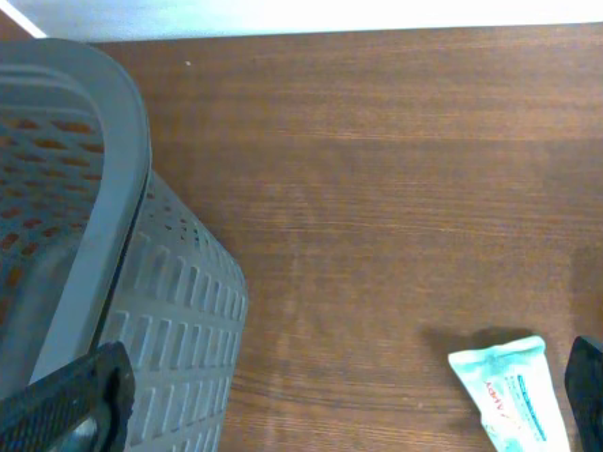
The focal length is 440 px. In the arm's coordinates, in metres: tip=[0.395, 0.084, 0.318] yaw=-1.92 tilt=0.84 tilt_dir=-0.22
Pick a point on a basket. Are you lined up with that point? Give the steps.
Basket: at (29, 200)
Spot straight below the gripper: (401, 376)
Offset right in the picture ≈ -0.332 m
Offset up in the picture ≈ 0.146 m
Picture right, in the arm's axes = (cos(yaw), sin(yaw)) = (cos(-1.92), sin(-1.92)) = (-0.342, -0.940)
Picture up, in the arm's axes = (-sin(yaw), cos(yaw)) = (0.940, -0.342)
Move = offset right · picture right + offset up · picture up = -0.332 · (-0.342, -0.940) + 0.146 · (0.940, -0.342) = (0.251, 0.262) m
Goal = tip + move = (0.395, 0.084) + (0.251, 0.262) = (0.646, 0.346) m
Length of the move = √(0.251² + 0.262²) = 0.363 m
Lined up (within 0.02 m)? 0.363 ≥ 0.02, so no
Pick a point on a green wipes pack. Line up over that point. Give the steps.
Green wipes pack: at (504, 375)
Spot straight below the gripper: (401, 376)
Offset right in the picture ≈ 0.085 m
Offset up in the picture ≈ 0.001 m
Picture right, in the arm's axes = (cos(yaw), sin(yaw)) = (cos(-1.92), sin(-1.92)) = (-0.342, -0.940)
Picture up, in the arm's axes = (-sin(yaw), cos(yaw)) = (0.940, -0.342)
Move = offset right · picture right + offset up · picture up = 0.085 · (-0.342, -0.940) + 0.001 · (0.940, -0.342) = (-0.028, -0.080) m
Goal = tip + move = (0.395, 0.084) + (-0.028, -0.080) = (0.367, 0.004) m
Length of the move = √((-0.028)² + (-0.080)²) = 0.085 m
Lined up before moving (within 0.02 m)? 0.085 ≥ 0.02, so no
